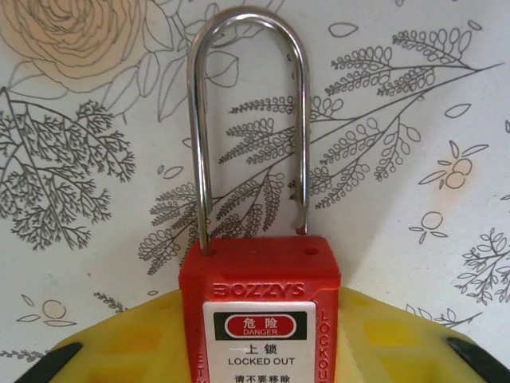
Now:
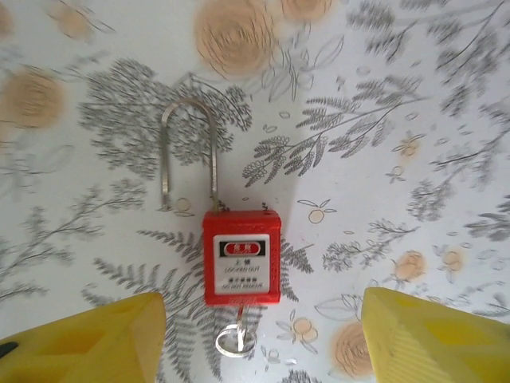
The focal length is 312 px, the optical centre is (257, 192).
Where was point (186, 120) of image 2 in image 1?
[21, 173]
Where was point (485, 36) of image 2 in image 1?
out of view
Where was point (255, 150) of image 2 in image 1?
[152, 212]
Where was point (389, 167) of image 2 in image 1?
[415, 214]
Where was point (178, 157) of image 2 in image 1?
[25, 237]
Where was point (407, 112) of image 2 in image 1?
[448, 102]
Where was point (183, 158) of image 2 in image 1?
[34, 238]
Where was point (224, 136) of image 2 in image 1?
[92, 194]
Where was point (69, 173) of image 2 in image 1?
out of view
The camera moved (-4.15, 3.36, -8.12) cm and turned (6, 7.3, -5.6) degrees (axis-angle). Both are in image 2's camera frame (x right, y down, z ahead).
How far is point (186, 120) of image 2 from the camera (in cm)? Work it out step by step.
In image 1: (21, 173)
Lens distortion: small
Corrected for the turn = (21, 173) rotated by (-6, -7.3, 5.6) degrees = (-45, 178)
Shift in x = -45 - 186 = -231 px
Pixels from centre = -45 - 257 = -302 px
Depth = (focal length × move right - pixels from centre × move ahead) / shift = (312 × (-4.15) - (-302) × (-8.12)) / (-231) = (-1294.8 - 2452.24) / (-231) = -3747.04 / (-231) = 16.2 cm
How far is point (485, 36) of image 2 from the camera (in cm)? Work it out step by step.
In image 1: out of view, so can't triangulate
Depth by eye ≈ 16.6 cm
